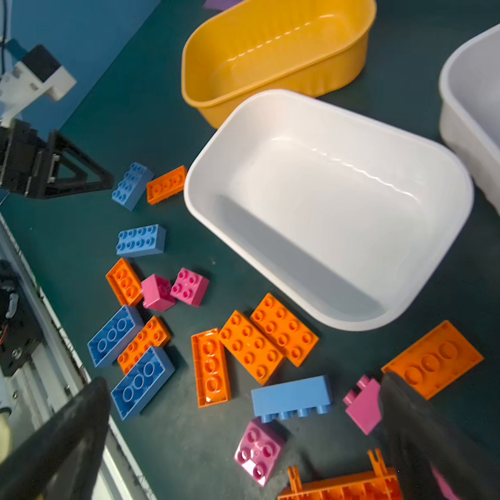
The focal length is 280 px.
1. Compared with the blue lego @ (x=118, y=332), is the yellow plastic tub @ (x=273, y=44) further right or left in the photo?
right
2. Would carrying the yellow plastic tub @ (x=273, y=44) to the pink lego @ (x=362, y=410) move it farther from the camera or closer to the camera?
closer
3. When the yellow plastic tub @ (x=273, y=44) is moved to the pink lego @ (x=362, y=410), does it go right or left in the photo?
right
